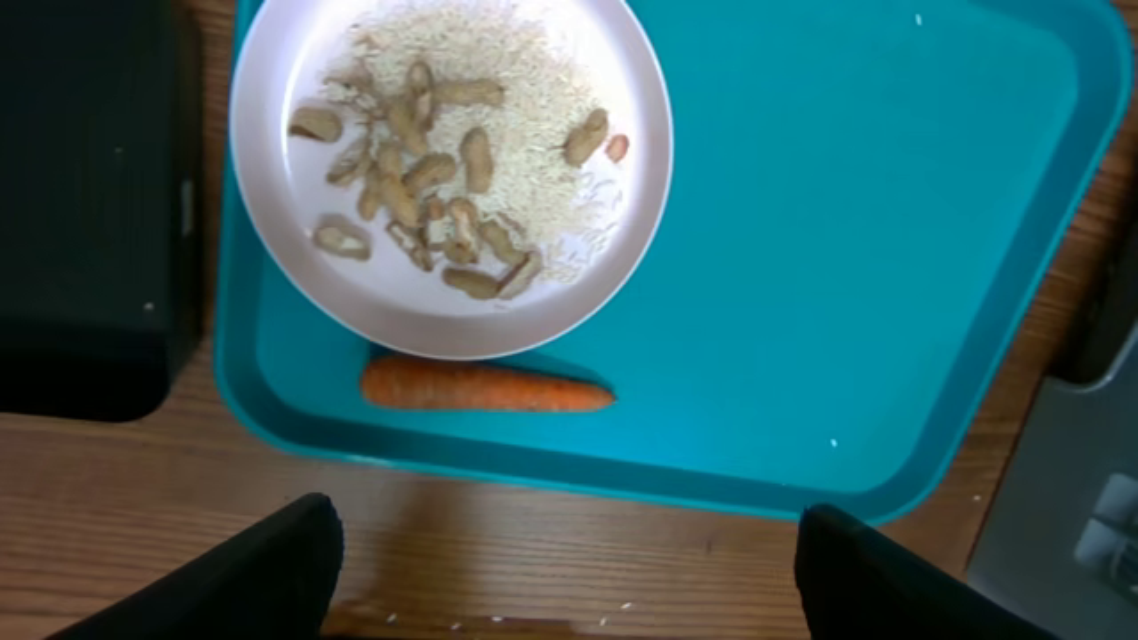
<question>What 3D move in camera directions (left/right, up/down, forward/back) takes the white bowl at [388, 301] to the position of the orange carrot at [404, 383]?</question>
<answer>right by 0.009 m, down by 0.039 m and back by 0.004 m</answer>
<question>Does the orange carrot have a width below 0.009 m? Write 1 for yes and 0 for no.</question>
<answer>0</answer>
